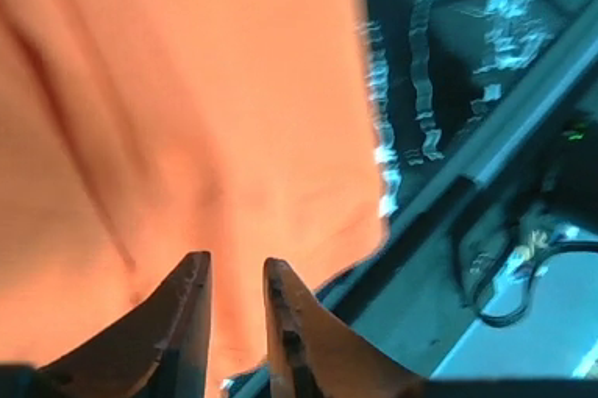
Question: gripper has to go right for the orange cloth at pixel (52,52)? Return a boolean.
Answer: false

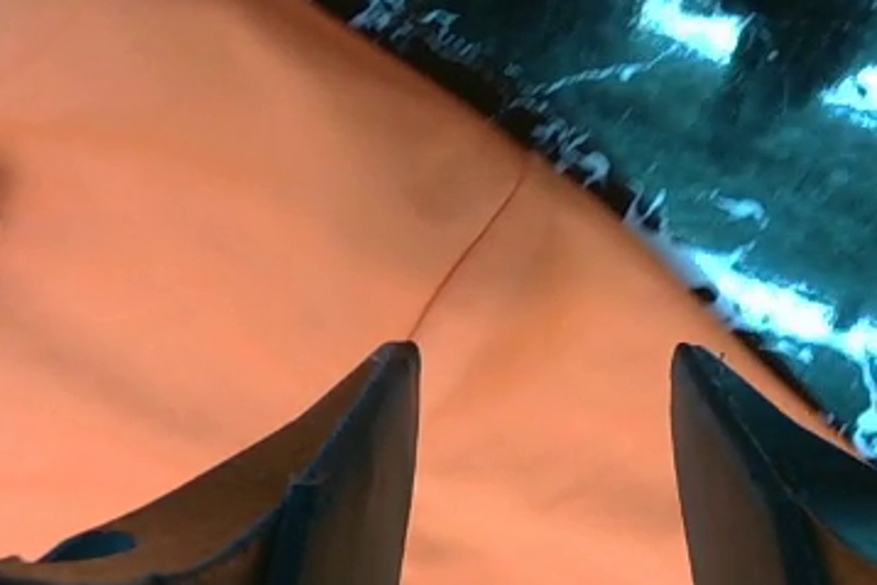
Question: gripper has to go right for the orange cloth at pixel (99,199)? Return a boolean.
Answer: false

